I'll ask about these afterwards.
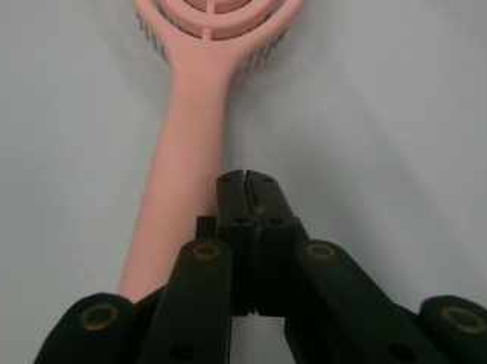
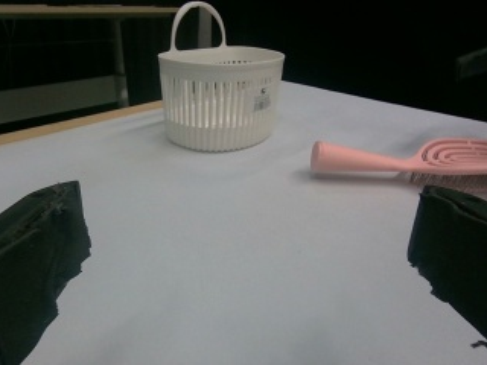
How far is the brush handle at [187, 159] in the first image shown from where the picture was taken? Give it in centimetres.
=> 9.5 centimeters
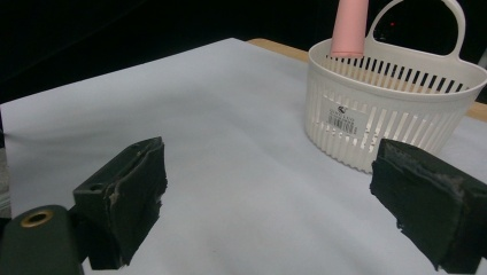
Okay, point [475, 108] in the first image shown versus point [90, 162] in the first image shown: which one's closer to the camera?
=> Point [90, 162] in the first image shown
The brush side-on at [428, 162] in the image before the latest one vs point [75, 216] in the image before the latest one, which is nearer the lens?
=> Point [75, 216] in the image before the latest one
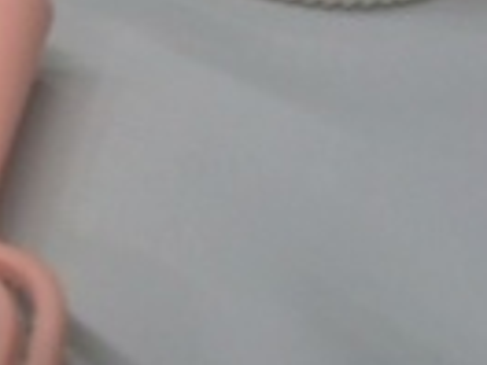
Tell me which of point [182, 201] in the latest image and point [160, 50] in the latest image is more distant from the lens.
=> Point [160, 50] in the latest image
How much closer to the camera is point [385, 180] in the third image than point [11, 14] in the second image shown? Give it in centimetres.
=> 85.7 centimeters
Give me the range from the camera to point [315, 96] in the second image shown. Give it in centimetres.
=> 64.2 centimeters
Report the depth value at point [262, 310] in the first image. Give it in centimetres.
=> 7.5 centimeters
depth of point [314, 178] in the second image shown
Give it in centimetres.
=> 34.9 centimeters
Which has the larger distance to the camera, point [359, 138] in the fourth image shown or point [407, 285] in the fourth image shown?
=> Point [359, 138] in the fourth image shown
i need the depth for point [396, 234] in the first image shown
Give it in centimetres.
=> 13.8 centimeters
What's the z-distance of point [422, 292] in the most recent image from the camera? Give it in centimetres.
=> 20.6 centimeters
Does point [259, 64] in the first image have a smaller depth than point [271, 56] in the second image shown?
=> Yes
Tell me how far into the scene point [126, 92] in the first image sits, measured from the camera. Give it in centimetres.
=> 13.7 centimeters
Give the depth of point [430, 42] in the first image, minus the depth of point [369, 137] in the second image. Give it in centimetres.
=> -30.4 centimeters
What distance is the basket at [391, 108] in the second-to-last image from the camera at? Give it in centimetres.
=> 20.5 centimeters
